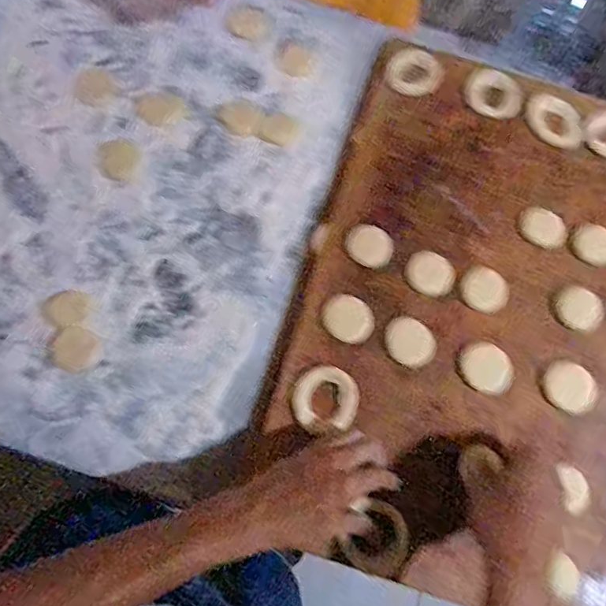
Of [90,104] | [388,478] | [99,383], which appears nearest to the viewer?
[388,478]

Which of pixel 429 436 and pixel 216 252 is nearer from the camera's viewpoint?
pixel 429 436

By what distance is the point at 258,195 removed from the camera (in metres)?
0.60

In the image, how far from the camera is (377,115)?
0.61m

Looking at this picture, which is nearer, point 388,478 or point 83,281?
point 388,478

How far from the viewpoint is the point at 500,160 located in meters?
0.61

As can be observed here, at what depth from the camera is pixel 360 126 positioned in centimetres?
61.1

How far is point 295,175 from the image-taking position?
24.31 inches

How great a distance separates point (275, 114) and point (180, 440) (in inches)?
15.77

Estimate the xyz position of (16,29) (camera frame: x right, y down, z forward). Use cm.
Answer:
(-35.3, -33.7, 63.3)

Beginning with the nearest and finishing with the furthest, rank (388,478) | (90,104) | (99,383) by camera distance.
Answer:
(388,478) < (99,383) < (90,104)

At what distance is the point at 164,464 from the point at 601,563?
42.9 centimetres

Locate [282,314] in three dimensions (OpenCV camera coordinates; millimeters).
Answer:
(-23, 12, 565)

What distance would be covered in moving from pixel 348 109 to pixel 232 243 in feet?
0.75

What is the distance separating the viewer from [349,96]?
65.1cm

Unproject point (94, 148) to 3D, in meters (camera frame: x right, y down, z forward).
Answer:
(-0.244, -0.180, 0.601)

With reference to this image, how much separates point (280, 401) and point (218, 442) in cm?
7.6

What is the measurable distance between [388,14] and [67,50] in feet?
1.67

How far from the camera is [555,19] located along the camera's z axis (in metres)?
1.60

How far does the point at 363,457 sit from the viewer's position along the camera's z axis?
0.46 meters

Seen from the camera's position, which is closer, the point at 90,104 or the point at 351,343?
the point at 351,343

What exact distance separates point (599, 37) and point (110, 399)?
1754 mm

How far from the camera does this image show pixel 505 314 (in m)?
0.56
